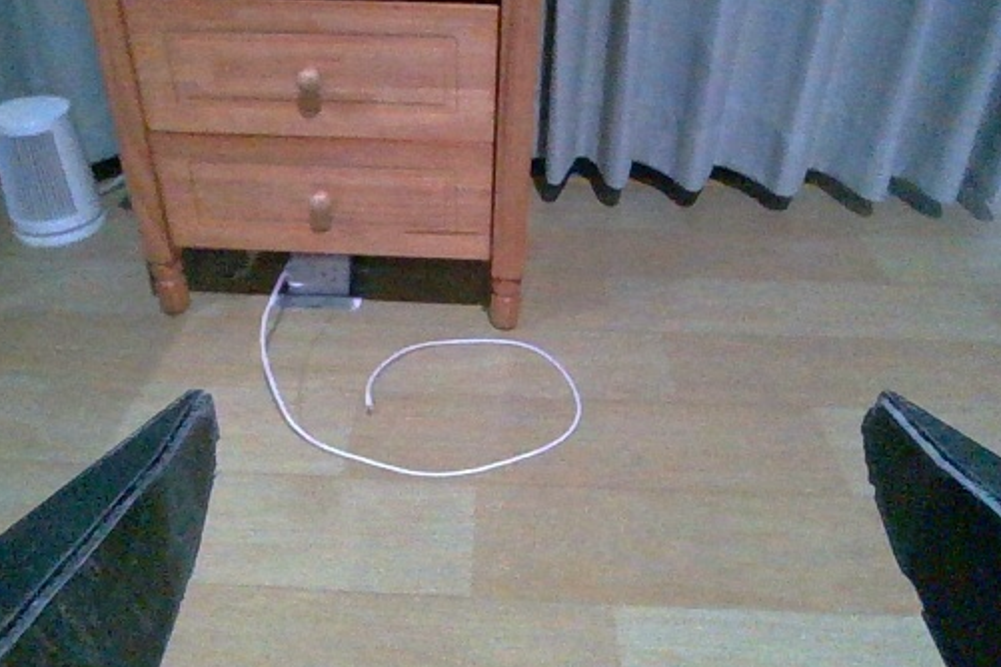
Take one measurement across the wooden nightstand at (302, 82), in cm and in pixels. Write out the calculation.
True span ≈ 44.5 cm
Edges: (104, 73), (534, 93)
Apparent span = √((534 - 104)² + (93 - 73)²) = 430 px
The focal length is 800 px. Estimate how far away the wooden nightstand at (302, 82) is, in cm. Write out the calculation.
Distance from the camera = focal length · true span / apparent span = 800 · 44.5 / 430 = 82.8 cm
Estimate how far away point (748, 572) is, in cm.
70.7
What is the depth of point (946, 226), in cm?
121.1
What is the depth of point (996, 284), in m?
1.092
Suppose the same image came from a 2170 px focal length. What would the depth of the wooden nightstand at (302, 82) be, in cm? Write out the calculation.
Distance from the camera = focal length · true span / apparent span = 2170 · 44.5 / 430 = 224.6 cm
